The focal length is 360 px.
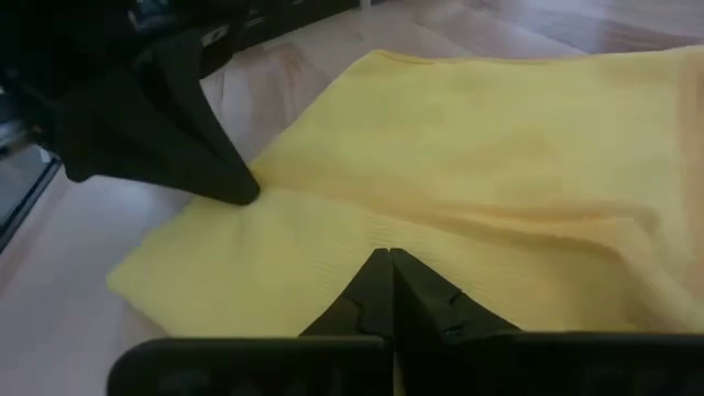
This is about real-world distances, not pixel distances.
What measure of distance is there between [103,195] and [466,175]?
8.30 inches

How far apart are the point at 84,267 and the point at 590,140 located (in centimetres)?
23.9

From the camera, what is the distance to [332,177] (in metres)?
0.175

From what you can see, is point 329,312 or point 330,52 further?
point 330,52

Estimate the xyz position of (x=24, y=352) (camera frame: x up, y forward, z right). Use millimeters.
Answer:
(-61, 140, -130)

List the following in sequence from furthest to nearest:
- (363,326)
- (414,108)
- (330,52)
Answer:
(330,52) > (414,108) > (363,326)

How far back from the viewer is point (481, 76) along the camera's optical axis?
20.2 cm

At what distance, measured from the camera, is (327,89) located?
234 mm

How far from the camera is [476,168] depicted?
0.156 metres

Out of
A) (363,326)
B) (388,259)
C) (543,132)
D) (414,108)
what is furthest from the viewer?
(414,108)

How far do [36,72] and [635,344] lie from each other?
7.07 inches

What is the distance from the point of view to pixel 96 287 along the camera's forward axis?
15.8 cm

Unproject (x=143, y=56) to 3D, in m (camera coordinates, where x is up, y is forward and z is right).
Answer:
(0.059, 0.146, -0.086)

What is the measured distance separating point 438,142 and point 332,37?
18.4 cm

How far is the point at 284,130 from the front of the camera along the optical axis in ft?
0.704

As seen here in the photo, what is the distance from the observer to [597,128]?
0.508ft

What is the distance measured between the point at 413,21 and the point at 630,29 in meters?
0.149

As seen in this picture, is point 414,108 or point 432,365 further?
point 414,108

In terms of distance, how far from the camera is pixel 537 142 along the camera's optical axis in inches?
6.24

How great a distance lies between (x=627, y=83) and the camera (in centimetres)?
16.8

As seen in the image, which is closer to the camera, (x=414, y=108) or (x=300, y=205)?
(x=300, y=205)

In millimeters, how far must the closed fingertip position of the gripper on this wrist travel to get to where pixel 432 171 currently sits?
66

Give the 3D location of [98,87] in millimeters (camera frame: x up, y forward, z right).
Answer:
(43, 136, -98)

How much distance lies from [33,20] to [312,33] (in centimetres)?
24.1

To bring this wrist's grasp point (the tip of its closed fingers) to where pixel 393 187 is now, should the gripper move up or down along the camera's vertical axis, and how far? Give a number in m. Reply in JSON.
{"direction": "up", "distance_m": 0.024}

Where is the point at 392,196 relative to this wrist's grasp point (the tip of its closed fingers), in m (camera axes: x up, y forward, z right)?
(0.020, 0.048, 0.007)

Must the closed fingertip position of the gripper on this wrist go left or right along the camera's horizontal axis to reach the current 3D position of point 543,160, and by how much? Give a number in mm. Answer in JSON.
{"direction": "right", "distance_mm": 71}
